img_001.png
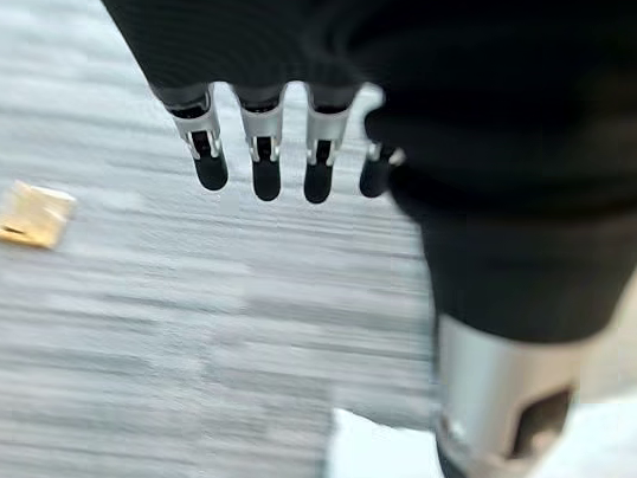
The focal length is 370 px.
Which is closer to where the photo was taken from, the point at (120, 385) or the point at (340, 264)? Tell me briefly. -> The point at (120, 385), by the look of it.
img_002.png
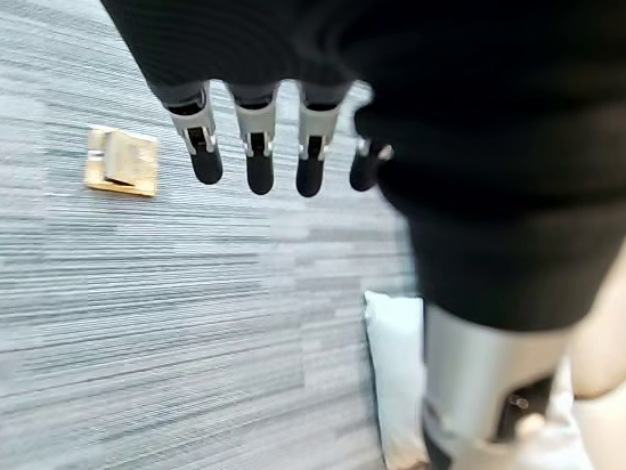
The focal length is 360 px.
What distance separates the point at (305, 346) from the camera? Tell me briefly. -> Depth: 75.4 cm.
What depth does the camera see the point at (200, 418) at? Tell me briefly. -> Around 60.8 cm.
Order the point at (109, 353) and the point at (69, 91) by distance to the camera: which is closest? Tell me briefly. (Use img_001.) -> That would be the point at (109, 353).
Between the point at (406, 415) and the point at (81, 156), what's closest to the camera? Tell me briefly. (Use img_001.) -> the point at (406, 415)
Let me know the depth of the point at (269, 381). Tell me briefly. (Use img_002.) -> Roughly 69.1 cm from the viewpoint.
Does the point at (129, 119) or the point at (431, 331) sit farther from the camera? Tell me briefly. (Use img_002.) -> Looks like the point at (129, 119).
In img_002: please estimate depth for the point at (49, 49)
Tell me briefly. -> That's 61.0 cm.
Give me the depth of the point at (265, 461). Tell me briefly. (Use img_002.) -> 64.9 cm.
